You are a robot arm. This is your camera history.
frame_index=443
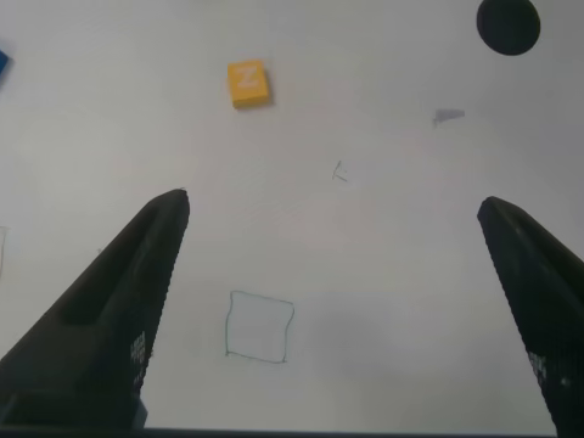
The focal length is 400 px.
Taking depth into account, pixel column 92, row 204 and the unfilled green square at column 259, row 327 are 16 cm apart.
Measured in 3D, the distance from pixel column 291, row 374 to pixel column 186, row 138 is 20 cm.
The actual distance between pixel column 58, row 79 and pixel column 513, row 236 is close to 34 cm.
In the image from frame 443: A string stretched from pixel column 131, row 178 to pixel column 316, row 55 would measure 18 cm.
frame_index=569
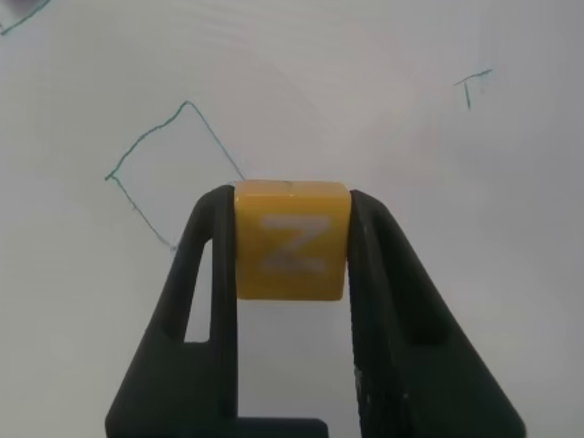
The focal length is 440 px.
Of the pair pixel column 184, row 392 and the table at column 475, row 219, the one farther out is the table at column 475, row 219.
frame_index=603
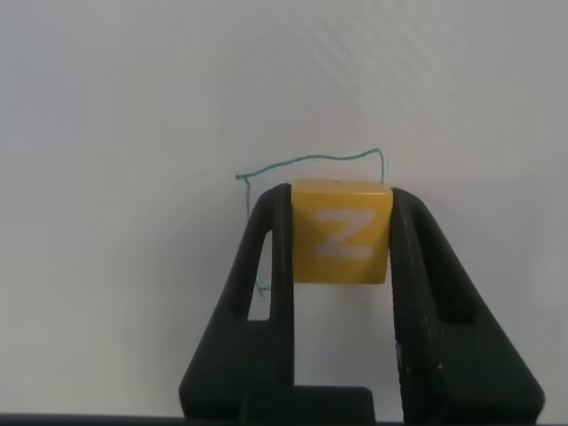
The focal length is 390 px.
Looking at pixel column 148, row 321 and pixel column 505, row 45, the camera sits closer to pixel column 505, row 45.
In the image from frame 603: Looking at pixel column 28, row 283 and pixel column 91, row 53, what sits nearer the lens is pixel column 91, row 53.
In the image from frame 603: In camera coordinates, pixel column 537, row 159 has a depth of 13 cm.
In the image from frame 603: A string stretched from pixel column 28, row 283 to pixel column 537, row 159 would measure 19 cm.
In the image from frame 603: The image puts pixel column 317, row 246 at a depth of 12 cm.
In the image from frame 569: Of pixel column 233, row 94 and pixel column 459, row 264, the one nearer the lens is pixel column 233, row 94.
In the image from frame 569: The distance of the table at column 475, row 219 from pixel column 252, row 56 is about 14 cm.
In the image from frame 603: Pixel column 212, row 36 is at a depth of 12 cm.
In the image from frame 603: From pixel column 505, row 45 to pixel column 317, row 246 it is 9 cm.
